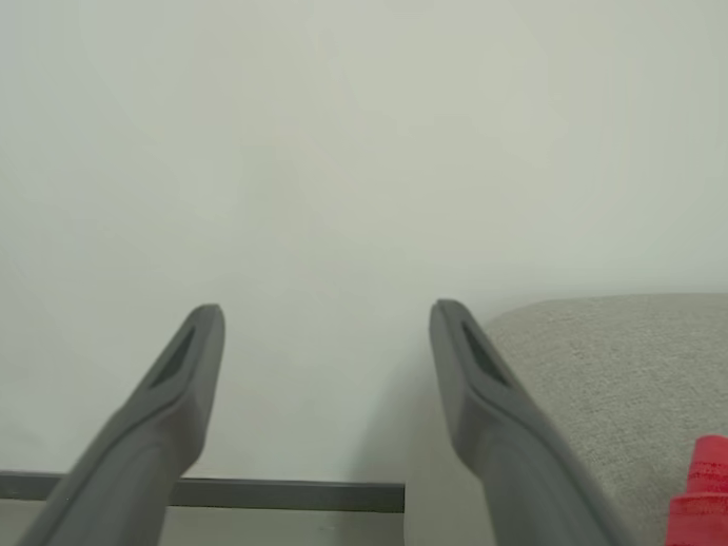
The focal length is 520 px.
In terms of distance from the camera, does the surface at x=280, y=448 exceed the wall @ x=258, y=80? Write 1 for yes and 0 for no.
1
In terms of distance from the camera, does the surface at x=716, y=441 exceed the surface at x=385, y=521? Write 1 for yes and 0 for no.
0
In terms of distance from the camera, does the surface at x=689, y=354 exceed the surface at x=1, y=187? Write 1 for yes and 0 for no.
0
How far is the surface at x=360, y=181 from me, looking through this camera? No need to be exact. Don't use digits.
forty-two centimetres
